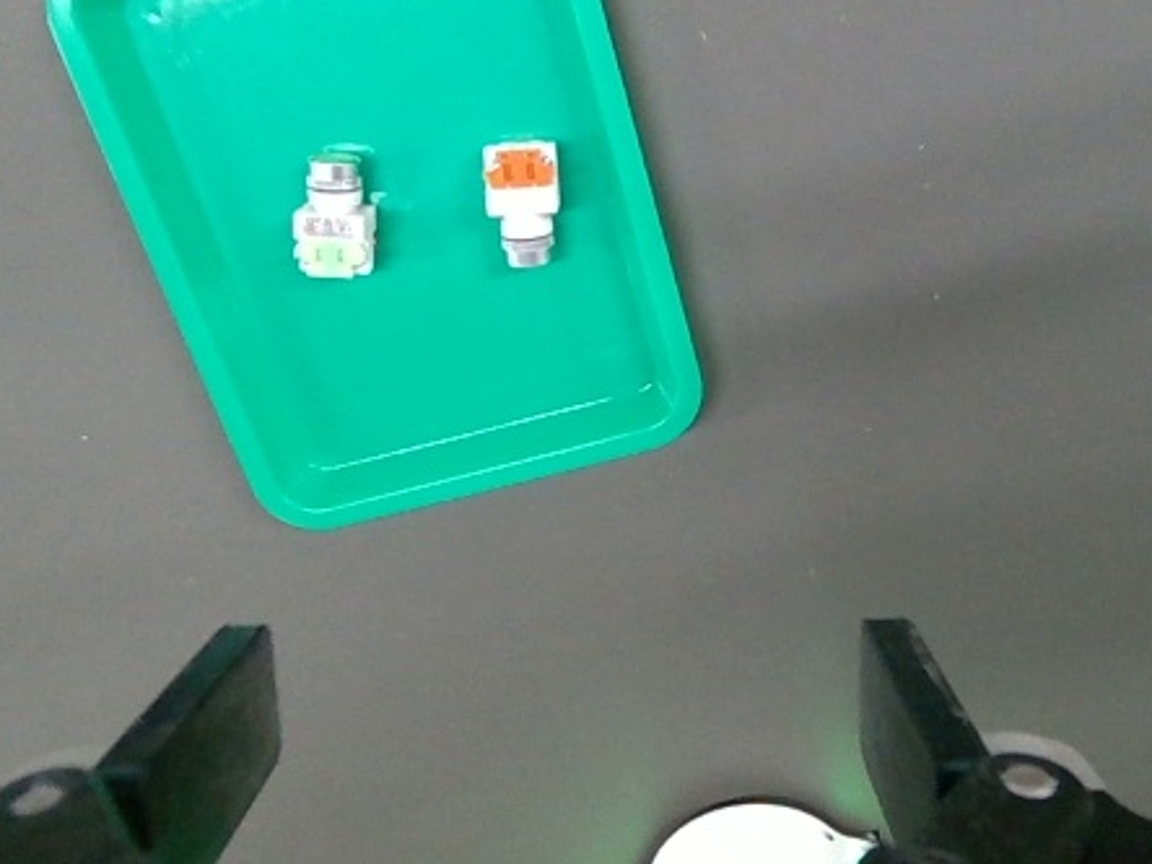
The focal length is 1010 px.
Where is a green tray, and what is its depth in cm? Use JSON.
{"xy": [395, 6], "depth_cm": 51.8}
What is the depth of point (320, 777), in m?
0.678
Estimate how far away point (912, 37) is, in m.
0.527
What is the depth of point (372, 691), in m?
0.656
